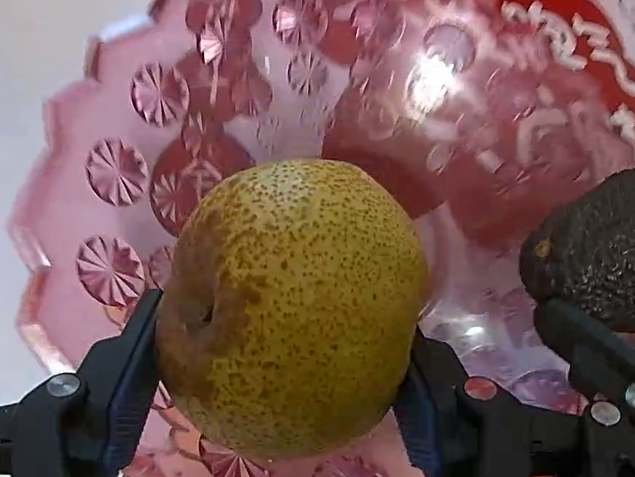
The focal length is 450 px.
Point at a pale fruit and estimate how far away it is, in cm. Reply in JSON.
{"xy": [294, 297], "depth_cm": 8.0}
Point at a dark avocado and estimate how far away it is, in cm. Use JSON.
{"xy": [633, 254], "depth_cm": 9.4}
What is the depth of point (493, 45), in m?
0.21
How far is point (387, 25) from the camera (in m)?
0.23
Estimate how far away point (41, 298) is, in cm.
13.6
